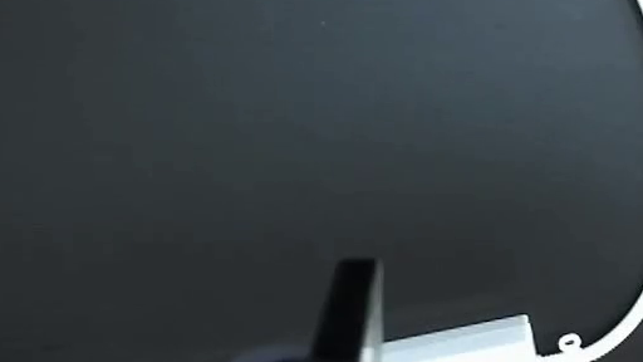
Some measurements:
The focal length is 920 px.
Going straight from the table near (92, 118) to the spot at pixel (248, 1) covers 4.7 inches.
The z-distance from the camera to the table near (92, 118) is 22.5 inches.
Measured from the camera, the spot at pixel (248, 1) is 21.2 inches away.
The z-distance from the camera to the spot at pixel (177, 356) is 24.1 inches.
The depth of the spot at pixel (33, 176) is 23.2 inches.
The spot at pixel (175, 230) lies at a distance from the spot at pixel (200, 69) of about 4.0 inches.
